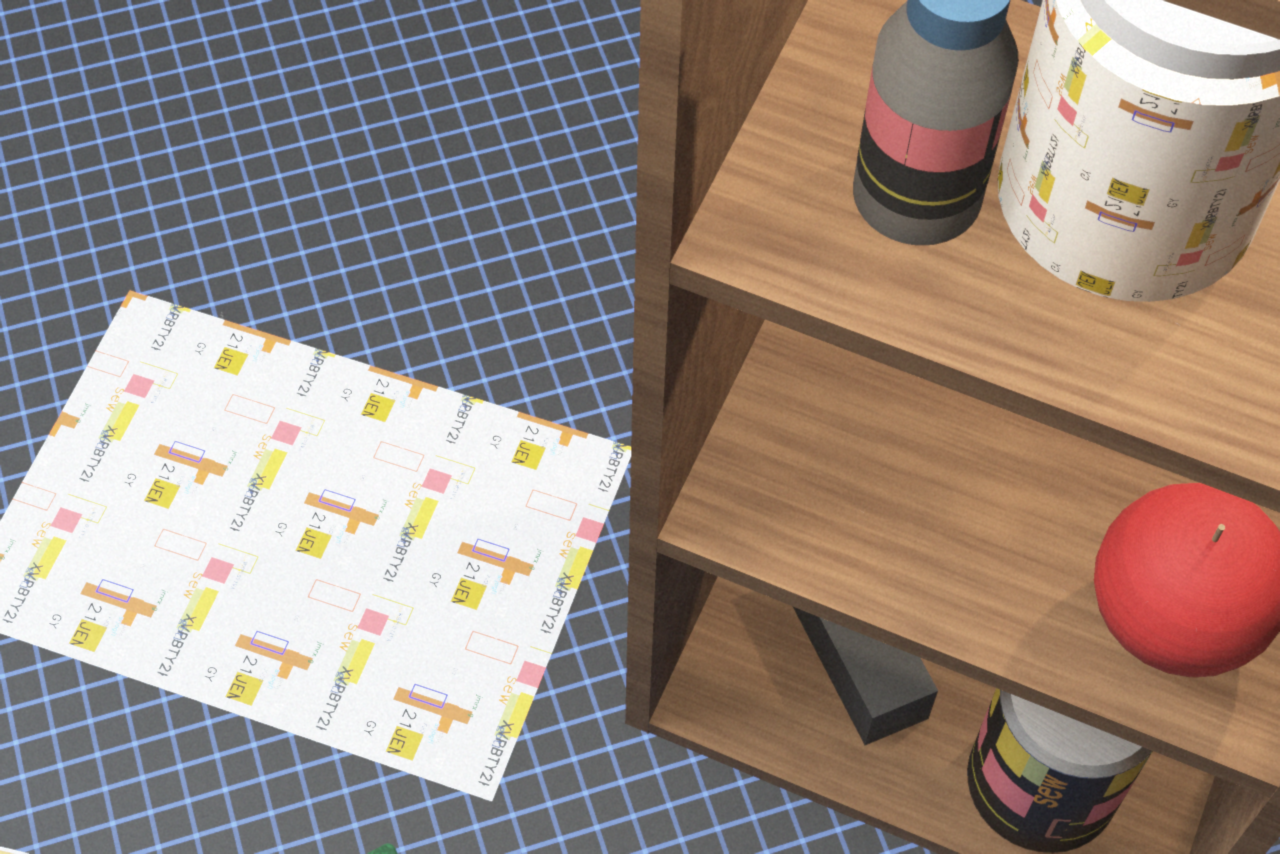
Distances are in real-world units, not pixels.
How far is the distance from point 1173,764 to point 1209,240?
0.451 metres

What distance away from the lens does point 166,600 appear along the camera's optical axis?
110.8 centimetres

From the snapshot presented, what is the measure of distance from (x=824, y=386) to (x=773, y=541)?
0.078 metres

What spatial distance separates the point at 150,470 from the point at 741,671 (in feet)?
1.089

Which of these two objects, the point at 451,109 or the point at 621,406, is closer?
the point at 621,406

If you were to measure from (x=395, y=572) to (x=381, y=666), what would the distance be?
5.3 cm

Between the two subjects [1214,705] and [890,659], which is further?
[890,659]

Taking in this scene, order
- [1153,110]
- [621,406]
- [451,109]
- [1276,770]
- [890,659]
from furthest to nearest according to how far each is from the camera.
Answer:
[451,109] > [621,406] > [890,659] > [1276,770] > [1153,110]

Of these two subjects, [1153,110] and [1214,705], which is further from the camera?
[1214,705]

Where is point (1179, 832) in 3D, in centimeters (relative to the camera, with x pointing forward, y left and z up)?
(104.1, -26.0, -19.5)

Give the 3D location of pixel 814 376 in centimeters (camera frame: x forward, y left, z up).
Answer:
(92.9, -7.5, 2.2)

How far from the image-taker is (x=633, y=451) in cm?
83.4

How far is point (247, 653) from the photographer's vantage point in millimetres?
1094

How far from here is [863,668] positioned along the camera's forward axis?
3.420 ft

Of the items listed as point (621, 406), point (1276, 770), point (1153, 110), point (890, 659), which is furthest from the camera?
point (621, 406)

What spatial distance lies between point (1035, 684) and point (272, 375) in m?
0.494

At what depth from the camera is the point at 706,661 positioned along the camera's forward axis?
1.082 m

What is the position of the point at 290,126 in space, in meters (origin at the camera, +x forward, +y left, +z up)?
(1.259, 0.204, 0.175)

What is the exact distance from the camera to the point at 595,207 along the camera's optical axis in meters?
1.234

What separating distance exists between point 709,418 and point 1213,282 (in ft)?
0.841

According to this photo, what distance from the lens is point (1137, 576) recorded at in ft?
2.689

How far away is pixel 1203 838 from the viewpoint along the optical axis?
1.006m

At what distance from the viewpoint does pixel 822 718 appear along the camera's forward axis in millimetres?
1068
